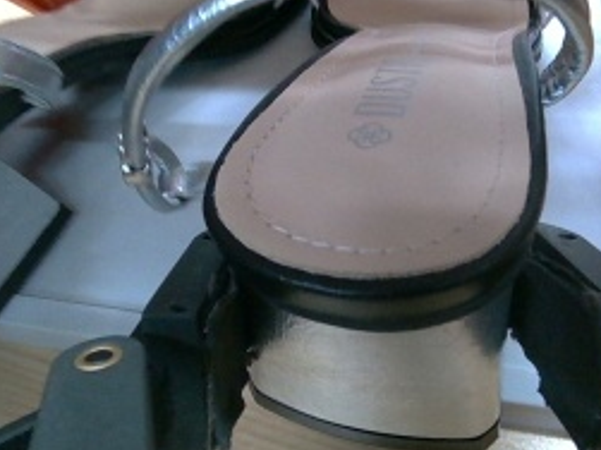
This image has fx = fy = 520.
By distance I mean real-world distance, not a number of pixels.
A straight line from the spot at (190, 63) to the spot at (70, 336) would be 11.9 centimetres long.
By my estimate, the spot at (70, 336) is 14.6 centimetres from the camera.
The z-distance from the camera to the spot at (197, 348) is 6.5 centimetres.
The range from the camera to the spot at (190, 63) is 21.5 centimetres.
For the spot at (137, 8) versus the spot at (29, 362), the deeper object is the spot at (137, 8).
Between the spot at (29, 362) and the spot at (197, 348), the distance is 11.1 centimetres.
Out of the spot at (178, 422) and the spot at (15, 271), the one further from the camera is the spot at (15, 271).
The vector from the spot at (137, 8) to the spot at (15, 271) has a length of 11.1 centimetres.
